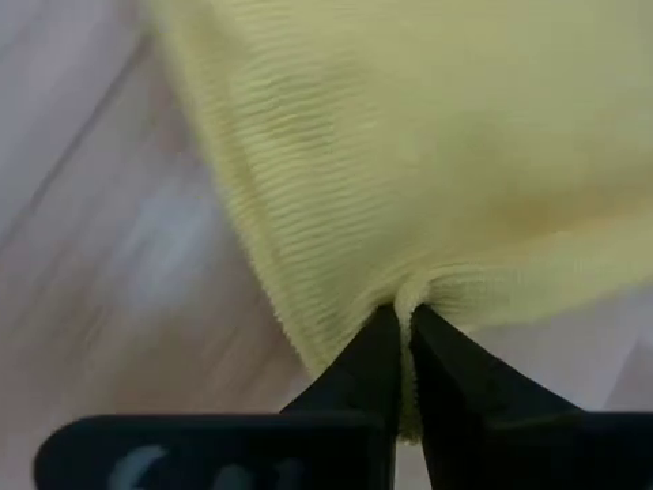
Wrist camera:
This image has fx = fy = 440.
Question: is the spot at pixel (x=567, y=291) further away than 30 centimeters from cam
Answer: nope

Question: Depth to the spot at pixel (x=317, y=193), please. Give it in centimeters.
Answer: 11.1 centimeters

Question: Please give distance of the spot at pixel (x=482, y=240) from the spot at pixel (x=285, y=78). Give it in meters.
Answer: 0.066 meters

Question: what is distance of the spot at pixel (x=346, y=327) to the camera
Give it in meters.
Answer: 0.109 meters

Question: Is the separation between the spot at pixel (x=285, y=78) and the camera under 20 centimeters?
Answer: yep

